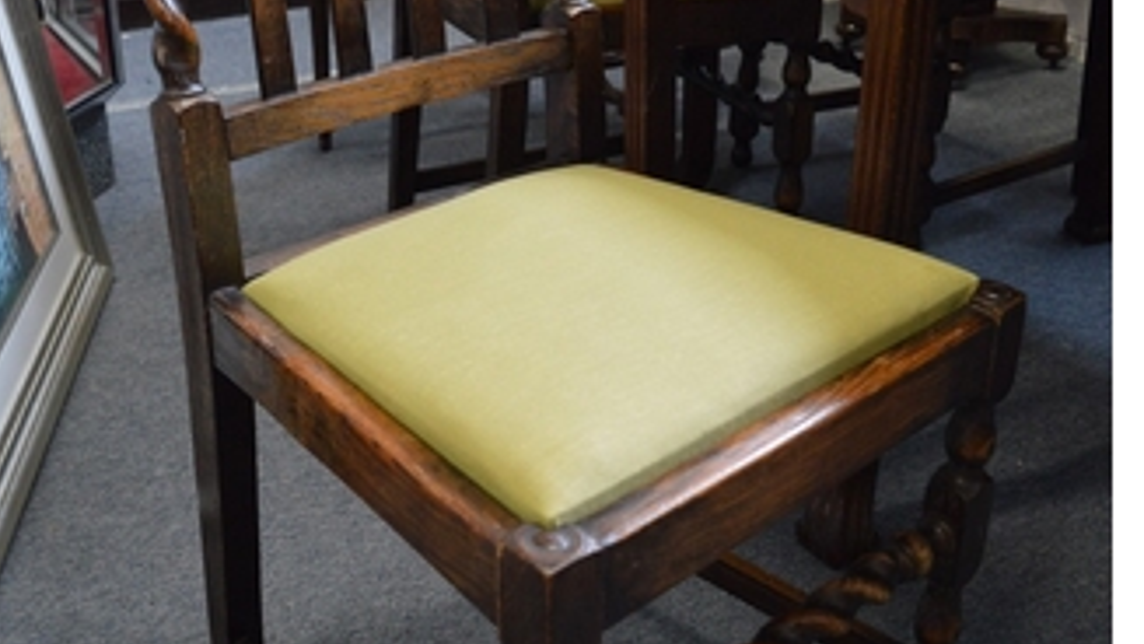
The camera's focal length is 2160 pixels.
The maximum extent of the chair seat cushion located at <596, 327> is roughly 0.45 m.
